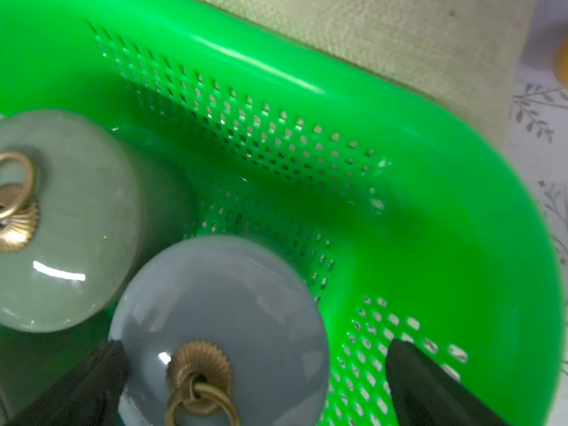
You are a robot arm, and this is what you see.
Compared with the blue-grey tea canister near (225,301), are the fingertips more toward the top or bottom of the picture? Bottom
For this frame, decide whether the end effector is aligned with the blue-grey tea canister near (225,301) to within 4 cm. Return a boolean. True
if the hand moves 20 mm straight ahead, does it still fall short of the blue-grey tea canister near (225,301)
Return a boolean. False
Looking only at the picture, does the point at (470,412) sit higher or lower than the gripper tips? Lower
